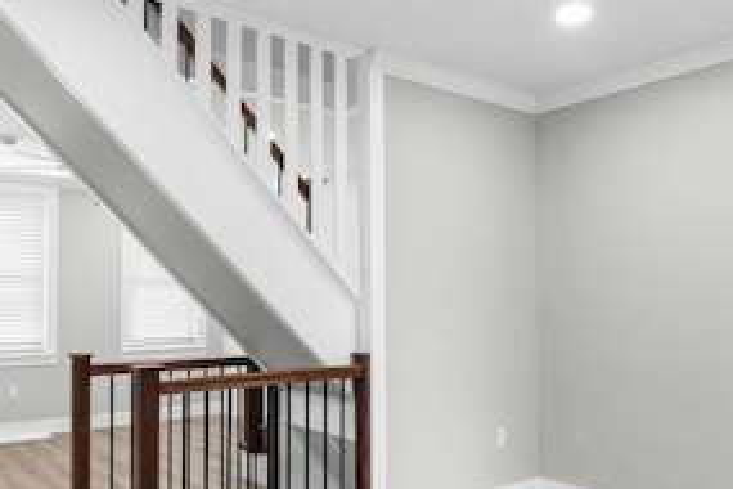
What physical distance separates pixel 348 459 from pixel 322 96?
1865mm

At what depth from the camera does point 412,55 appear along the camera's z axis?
3497 mm

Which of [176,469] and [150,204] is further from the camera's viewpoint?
[176,469]

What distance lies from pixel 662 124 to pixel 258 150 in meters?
2.04

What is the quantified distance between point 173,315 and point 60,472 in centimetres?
257

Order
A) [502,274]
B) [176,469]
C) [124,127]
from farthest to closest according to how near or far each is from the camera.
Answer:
[176,469] > [502,274] > [124,127]

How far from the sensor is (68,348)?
255 inches

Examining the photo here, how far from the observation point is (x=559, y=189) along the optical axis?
3980 millimetres

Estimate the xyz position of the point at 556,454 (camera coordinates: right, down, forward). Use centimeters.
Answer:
(113, 124, 384)

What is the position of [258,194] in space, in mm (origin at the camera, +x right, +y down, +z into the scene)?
(-466, -203, 3037)

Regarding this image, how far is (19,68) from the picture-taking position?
2783 millimetres

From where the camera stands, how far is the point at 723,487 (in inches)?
121

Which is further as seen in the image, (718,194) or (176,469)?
(176,469)

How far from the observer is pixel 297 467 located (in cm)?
393

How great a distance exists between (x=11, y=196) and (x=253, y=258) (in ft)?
14.1

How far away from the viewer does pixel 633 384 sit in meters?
3.49

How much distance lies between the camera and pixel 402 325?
11.2ft

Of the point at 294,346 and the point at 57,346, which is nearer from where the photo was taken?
the point at 294,346

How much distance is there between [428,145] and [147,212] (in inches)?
56.7

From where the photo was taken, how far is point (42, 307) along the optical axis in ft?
21.0

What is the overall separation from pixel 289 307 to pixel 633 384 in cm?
186

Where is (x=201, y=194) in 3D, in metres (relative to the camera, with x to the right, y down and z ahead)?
(-0.67, -0.19, 2.88)

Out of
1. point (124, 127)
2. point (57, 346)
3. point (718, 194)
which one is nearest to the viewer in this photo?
point (124, 127)
